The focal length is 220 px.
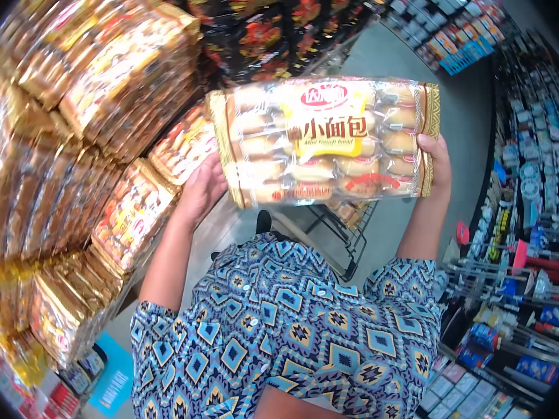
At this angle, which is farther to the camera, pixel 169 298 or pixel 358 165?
pixel 169 298

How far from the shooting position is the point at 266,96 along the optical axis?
26.2 centimetres

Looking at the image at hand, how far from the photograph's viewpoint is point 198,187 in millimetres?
323

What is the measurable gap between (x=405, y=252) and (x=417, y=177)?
174 millimetres

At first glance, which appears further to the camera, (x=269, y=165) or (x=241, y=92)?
(x=269, y=165)

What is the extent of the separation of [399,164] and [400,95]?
0.353ft

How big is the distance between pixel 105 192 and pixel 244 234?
3.282 feet

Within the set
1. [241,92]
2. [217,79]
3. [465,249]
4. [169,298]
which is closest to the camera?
[241,92]

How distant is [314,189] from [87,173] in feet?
1.740

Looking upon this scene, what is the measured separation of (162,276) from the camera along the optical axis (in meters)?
0.341

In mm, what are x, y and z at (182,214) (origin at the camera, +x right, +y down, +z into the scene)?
(-161, 9, 333)

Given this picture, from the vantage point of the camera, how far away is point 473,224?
195.1 cm

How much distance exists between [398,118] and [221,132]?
0.823 feet

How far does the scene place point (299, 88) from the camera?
253 millimetres

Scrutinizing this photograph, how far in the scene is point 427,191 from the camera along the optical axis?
0.951 feet

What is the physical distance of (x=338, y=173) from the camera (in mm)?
307

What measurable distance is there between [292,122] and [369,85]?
0.399 ft

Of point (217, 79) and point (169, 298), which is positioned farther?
point (217, 79)

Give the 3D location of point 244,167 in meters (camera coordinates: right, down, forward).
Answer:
(-0.052, -0.062, 0.313)

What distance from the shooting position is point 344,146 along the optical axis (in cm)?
27.2

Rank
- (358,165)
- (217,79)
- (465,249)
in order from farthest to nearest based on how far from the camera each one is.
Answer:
(465,249) → (217,79) → (358,165)

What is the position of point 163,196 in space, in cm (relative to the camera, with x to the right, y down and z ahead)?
(-34.3, -3.8, 57.1)

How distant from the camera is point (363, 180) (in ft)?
0.973
